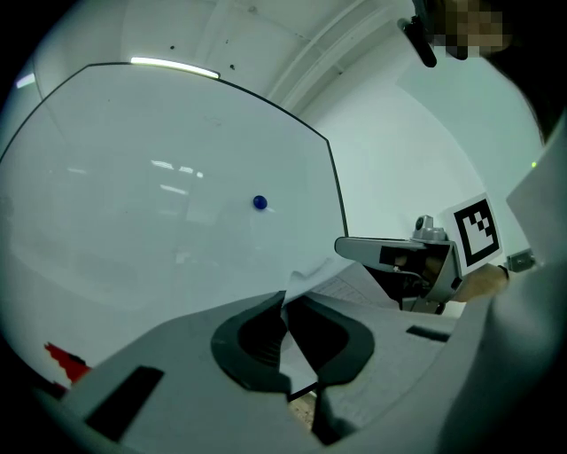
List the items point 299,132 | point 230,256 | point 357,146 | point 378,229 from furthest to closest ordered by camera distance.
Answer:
1. point 357,146
2. point 378,229
3. point 299,132
4. point 230,256

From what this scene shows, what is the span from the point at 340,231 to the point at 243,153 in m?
0.352

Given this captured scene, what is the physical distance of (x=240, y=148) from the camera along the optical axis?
27.8cm

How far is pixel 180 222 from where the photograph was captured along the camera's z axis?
0.578 feet

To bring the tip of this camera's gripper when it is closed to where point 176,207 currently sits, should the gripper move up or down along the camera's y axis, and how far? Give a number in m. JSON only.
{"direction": "up", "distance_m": 0.085}

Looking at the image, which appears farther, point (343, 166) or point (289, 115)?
point (343, 166)

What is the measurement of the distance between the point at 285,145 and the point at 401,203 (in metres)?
0.739

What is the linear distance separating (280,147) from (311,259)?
322 millimetres

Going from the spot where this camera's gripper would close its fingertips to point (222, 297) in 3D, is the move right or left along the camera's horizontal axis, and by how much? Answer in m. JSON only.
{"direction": "left", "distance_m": 0.103}

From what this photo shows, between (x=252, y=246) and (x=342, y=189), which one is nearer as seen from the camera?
(x=252, y=246)

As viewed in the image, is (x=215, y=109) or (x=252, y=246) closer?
(x=252, y=246)

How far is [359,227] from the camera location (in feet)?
2.683

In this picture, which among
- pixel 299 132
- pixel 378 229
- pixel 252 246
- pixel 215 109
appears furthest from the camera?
pixel 378 229

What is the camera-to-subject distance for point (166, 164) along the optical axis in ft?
0.589

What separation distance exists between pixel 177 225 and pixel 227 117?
30.8 cm

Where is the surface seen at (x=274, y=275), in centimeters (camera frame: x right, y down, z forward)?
(-2.0, 9.0, 23.8)

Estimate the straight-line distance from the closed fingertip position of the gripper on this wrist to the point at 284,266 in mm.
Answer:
147

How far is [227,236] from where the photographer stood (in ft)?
0.697

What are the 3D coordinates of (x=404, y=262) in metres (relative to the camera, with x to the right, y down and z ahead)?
(0.131, 0.040, 0.116)

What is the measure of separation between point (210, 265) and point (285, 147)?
0.373 m

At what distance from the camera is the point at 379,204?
742 millimetres

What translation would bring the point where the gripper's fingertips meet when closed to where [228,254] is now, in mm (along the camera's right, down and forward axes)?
(-100, -9, 95)

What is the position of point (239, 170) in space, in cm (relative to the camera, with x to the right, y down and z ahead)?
(-9.5, -11.8, 26.2)

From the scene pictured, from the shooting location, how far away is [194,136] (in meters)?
0.219

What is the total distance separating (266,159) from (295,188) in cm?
10.6

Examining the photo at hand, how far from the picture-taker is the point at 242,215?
23.9cm

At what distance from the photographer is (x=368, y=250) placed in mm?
137
